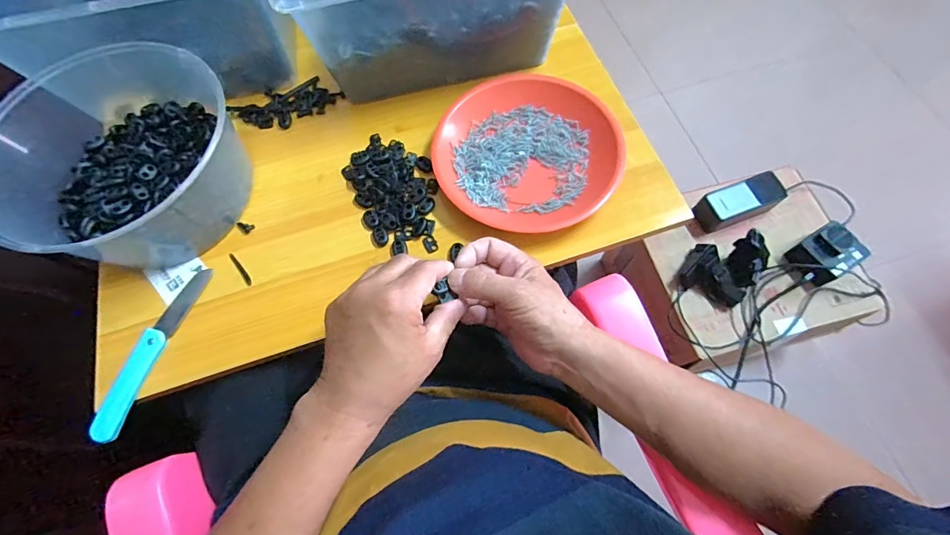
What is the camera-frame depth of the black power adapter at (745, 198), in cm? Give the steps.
Edges: (694, 218), (782, 184)
True span across the view ~ 15.6 cm
Span in the image = sqrt((782 - 694)**2 + (218 - 184)**2) = 94 px
Focal length ~ 420 px
Distance = focal length * true span / span in the image = 420 * 15.6 / 94 = 69.7 cm
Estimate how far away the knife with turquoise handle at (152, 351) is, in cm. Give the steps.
Edges: (197, 272), (96, 443)
True span across the view ~ 18.8 cm
Span in the image = sqrt((197 - 96)**2 + (443 - 272)**2) = 199 px
Distance = focal length * true span / span in the image = 420 * 18.8 / 199 = 39.7 cm
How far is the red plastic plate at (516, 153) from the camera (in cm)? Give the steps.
Edges: (430, 153), (625, 153)
True span across the view ~ 20.8 cm
Span in the image = 625 - 430 = 195 px
Distance = focal length * true span / span in the image = 420 * 20.8 / 195 = 44.8 cm
